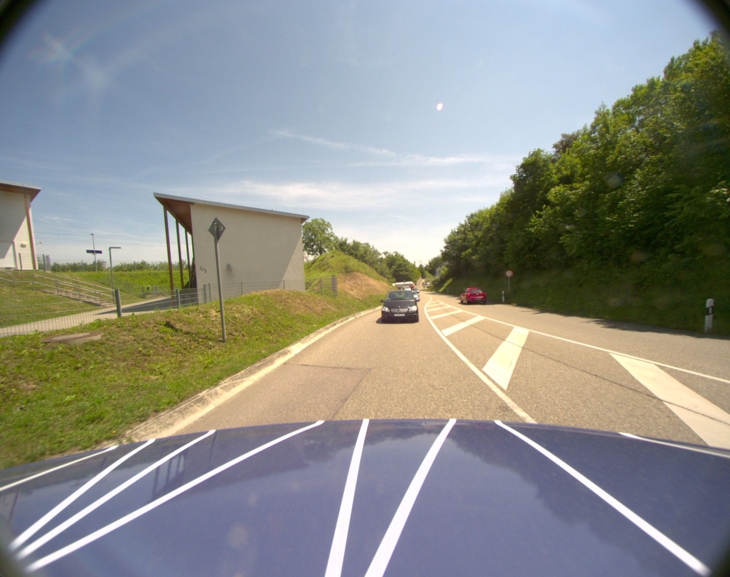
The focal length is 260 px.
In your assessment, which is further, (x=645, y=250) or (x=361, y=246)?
(x=361, y=246)

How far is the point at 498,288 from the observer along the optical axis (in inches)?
1154

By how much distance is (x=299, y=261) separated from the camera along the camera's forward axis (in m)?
18.5

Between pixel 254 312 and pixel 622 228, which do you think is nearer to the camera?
pixel 254 312

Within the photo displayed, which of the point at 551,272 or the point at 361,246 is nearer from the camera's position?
the point at 551,272

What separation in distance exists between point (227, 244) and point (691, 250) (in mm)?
22082

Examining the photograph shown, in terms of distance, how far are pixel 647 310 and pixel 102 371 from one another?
17.1m

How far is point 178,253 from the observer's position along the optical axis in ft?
60.2

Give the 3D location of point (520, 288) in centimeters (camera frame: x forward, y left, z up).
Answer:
(2344, -1408, 25)

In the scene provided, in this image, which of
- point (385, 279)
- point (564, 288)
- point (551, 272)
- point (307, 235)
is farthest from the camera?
point (385, 279)

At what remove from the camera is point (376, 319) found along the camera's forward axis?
1554 cm

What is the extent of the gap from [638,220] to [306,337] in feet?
55.6

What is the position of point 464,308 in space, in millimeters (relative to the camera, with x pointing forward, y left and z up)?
(20745, -7921, -1423)

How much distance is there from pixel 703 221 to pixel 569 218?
12034 mm

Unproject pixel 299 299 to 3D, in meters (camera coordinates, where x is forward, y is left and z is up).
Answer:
(14.10, 3.70, -0.42)

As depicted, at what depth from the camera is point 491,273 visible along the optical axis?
32435mm

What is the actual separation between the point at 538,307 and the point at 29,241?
39.8 metres

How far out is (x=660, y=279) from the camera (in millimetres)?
11046

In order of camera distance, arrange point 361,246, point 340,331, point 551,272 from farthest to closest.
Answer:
point 361,246, point 551,272, point 340,331

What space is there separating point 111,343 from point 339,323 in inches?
327

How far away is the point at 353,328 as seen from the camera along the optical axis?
1173cm

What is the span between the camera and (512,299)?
22816 mm

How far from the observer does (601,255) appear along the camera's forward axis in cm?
1535
